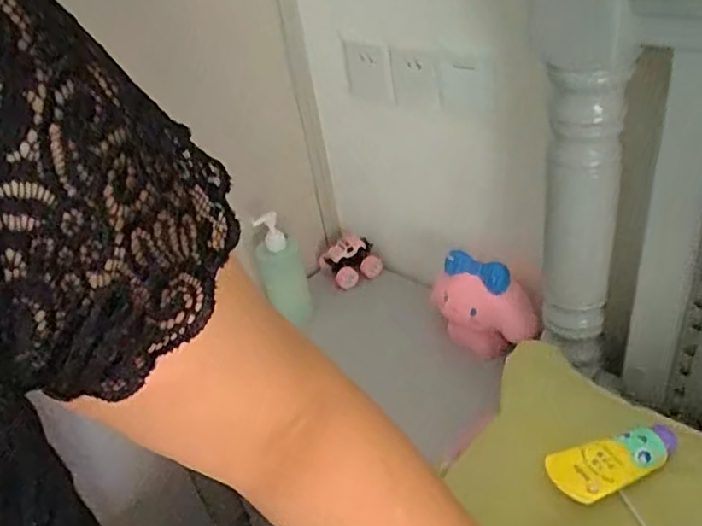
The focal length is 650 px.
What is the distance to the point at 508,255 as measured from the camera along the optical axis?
1.051 metres

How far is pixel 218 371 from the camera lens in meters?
0.305

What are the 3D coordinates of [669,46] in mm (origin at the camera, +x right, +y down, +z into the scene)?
(290, -198, 589)

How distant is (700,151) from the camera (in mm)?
606

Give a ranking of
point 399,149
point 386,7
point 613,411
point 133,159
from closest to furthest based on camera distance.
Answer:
point 133,159, point 613,411, point 386,7, point 399,149

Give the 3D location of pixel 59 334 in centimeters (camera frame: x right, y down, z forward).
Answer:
(-9.2, 2.2, 20.3)

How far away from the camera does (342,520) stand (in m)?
0.345

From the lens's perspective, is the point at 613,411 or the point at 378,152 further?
the point at 378,152

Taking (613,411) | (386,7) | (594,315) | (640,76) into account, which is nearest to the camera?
(640,76)

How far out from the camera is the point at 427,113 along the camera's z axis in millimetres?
958

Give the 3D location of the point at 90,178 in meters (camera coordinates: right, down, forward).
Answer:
(-0.078, -0.025, 0.192)

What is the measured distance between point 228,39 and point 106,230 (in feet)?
3.095

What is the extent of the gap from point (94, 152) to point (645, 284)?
66.2 centimetres

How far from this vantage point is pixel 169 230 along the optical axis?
214 mm

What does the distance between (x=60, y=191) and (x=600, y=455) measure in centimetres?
50.6

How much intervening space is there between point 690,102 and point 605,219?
15.6cm

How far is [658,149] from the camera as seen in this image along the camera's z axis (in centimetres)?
63.2

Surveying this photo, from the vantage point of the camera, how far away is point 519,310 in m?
0.908

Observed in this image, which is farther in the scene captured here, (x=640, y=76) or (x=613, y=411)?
(x=613, y=411)

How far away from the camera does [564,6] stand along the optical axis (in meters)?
0.718

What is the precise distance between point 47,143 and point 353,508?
0.248 m

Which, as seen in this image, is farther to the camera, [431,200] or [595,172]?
[431,200]
